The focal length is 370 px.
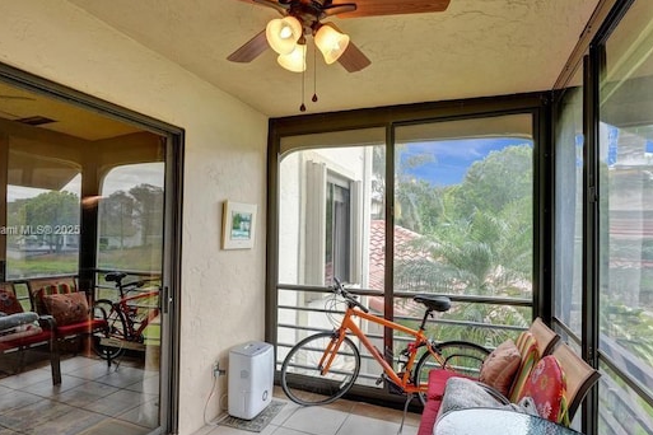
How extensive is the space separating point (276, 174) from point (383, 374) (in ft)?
6.71

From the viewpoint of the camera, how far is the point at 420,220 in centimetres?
326

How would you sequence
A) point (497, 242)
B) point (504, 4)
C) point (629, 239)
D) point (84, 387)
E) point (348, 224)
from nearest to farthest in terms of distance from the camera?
point (629, 239), point (504, 4), point (84, 387), point (497, 242), point (348, 224)

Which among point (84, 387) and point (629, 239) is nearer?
point (629, 239)

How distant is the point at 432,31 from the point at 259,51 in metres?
0.96

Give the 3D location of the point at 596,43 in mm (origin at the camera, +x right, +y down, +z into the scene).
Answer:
(1352, -868, 1910)

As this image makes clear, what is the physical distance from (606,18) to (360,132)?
1892mm

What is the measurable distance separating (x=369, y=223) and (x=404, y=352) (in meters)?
1.29

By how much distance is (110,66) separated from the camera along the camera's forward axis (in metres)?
2.07

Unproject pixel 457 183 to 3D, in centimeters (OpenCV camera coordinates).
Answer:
(111, -28, 317)

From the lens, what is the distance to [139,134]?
7.83 ft

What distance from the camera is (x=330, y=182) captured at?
14.0ft

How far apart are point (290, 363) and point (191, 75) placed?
259 centimetres

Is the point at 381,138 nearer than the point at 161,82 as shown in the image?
No

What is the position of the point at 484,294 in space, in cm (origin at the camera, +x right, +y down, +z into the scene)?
(130, 64, 304)

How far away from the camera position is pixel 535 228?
2.85m

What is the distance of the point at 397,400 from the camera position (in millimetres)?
3103

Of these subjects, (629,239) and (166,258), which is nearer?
(629,239)

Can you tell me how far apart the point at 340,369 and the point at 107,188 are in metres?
2.39

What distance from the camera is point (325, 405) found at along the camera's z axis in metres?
3.12

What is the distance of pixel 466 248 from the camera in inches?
123

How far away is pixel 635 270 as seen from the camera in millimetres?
1465

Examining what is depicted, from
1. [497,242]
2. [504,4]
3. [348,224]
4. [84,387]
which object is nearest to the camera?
[504,4]
